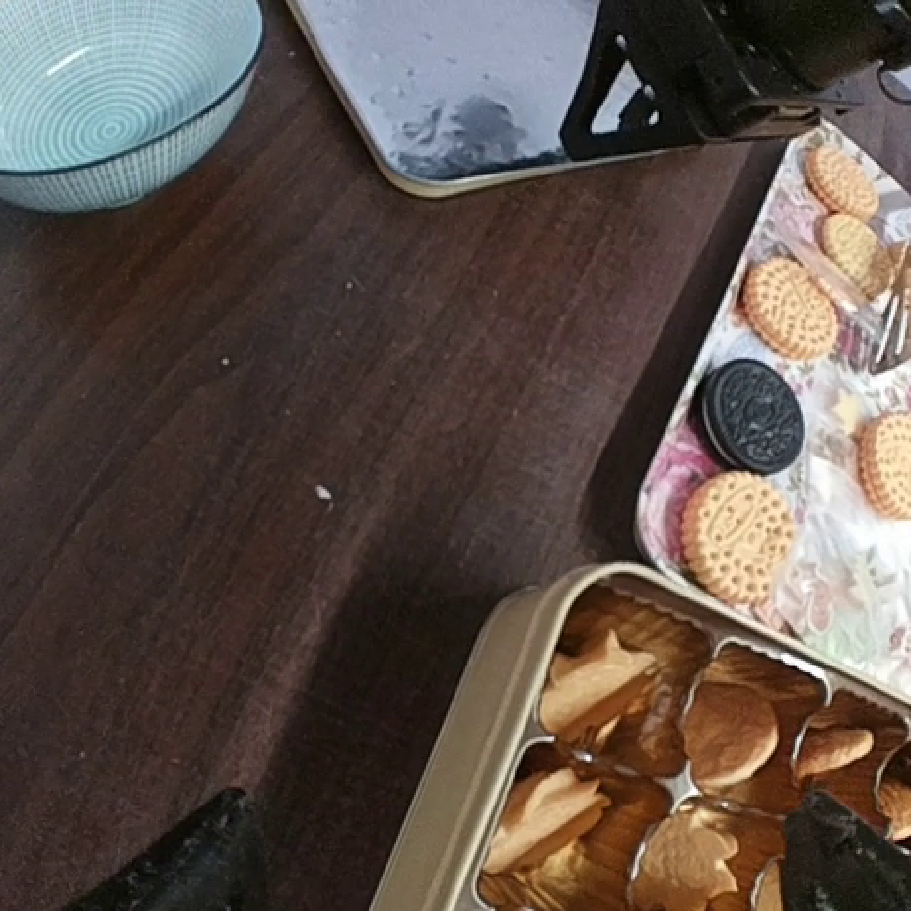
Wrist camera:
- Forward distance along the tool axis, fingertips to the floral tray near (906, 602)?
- approximately 13.9 centimeters
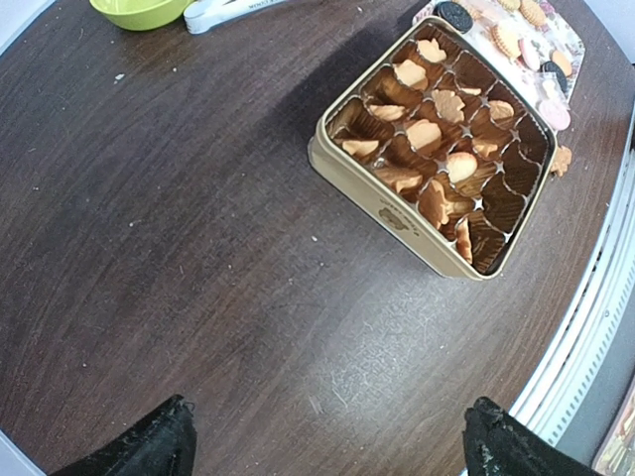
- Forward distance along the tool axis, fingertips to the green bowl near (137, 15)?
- approximately 19.8 centimeters
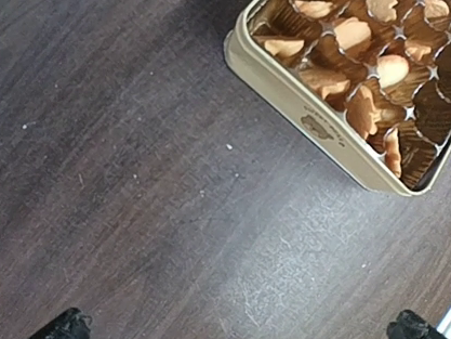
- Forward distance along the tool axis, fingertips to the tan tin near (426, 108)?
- approximately 19.7 centimeters
